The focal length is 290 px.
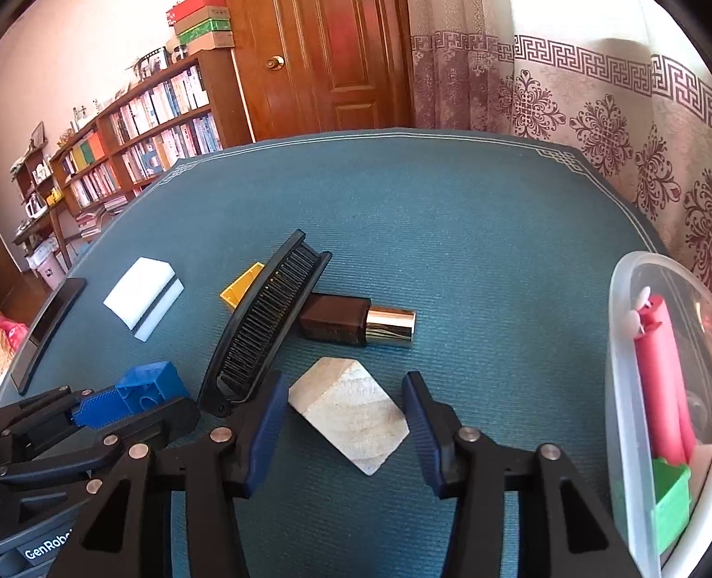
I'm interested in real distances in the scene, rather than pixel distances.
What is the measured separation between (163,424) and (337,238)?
0.168m

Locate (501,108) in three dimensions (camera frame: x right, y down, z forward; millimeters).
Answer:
(347, -431, 528)

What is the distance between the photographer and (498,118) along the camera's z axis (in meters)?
0.547

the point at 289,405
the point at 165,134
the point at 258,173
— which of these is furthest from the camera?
the point at 165,134

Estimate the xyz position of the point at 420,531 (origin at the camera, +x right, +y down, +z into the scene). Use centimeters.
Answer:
(2.6, 9.3, 8.2)

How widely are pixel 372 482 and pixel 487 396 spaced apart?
0.211 feet

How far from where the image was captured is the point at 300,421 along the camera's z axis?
122 millimetres

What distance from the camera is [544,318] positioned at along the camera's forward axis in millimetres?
141

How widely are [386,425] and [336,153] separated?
34.4cm

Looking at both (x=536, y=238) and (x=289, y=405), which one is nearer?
(x=289, y=405)

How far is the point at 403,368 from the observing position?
135 mm

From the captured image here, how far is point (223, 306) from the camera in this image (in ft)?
0.592

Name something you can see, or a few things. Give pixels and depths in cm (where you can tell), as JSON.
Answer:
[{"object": "beige stone block", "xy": [350, 416], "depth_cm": 10.4}, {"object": "black comb", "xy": [265, 322], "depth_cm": 13.3}, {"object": "yellow brick", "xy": [243, 289]}, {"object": "clear tub", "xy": [619, 360]}, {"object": "black slab", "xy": [47, 331]}, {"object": "gold cap", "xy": [391, 325], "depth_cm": 13.4}]

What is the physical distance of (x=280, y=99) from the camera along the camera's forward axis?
1079 millimetres

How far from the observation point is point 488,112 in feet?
1.808

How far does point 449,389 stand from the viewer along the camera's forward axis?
123 mm

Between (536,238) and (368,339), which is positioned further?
(536,238)

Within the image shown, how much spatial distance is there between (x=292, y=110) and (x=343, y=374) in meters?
1.338
